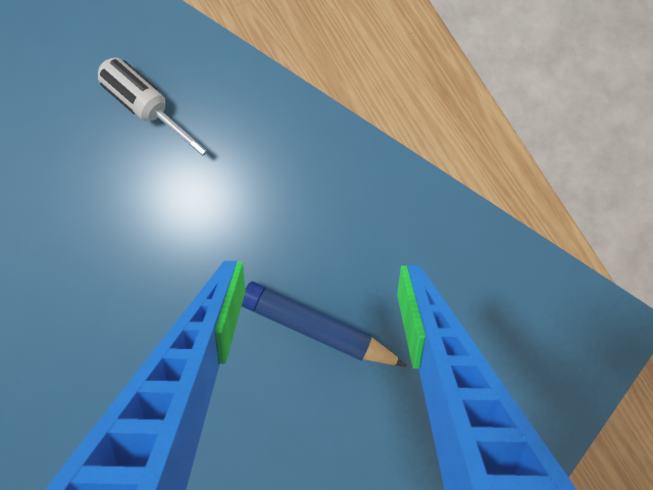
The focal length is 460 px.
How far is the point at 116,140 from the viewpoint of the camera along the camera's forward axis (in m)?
0.29

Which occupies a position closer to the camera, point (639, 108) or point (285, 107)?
point (285, 107)

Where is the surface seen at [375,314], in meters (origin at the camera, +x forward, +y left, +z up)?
(0.286, -0.031, -0.043)

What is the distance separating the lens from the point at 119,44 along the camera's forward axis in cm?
29.6

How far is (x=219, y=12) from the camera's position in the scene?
0.29 m

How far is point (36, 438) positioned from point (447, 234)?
290 millimetres

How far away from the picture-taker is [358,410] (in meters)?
0.28

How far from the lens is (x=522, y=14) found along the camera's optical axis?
1.22 meters

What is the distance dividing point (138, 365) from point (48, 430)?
0.233 feet

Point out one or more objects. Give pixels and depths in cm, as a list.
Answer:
- screwdriver (139,96): 27.4 cm
- marker (316,325): 27.1 cm

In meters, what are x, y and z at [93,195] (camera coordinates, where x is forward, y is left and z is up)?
(0.295, 0.149, 0.032)

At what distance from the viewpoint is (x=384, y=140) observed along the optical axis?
11.32 inches

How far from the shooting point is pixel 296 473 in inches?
11.27

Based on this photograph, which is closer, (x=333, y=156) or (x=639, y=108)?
(x=333, y=156)

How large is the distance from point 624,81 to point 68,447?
142.0 cm

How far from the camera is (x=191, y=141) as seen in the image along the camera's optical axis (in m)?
0.28

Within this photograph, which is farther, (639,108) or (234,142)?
(639,108)

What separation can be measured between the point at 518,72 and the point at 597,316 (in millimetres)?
1109
